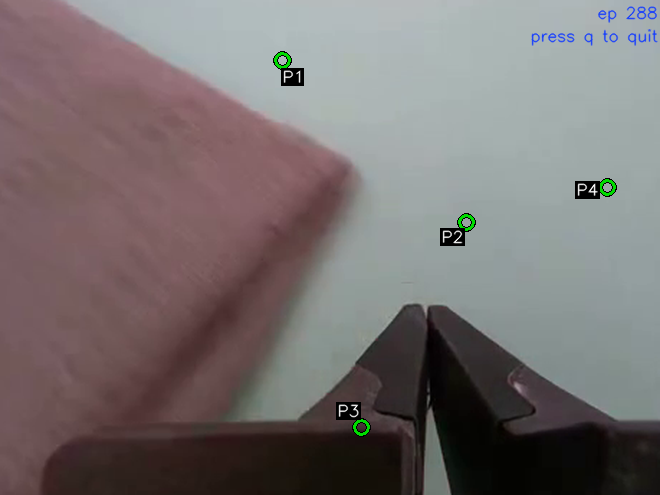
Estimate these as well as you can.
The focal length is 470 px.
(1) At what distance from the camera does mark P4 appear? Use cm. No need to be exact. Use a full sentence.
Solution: From the lens, mark P4 is about 15cm away.
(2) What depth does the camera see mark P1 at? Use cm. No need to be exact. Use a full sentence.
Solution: The image puts mark P1 at a depth of 16cm.
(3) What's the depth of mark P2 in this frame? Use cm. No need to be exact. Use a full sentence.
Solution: The image puts mark P2 at a depth of 15cm.
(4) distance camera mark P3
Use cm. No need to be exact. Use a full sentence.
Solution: The z-distance from the camera to mark P3 is 4cm.
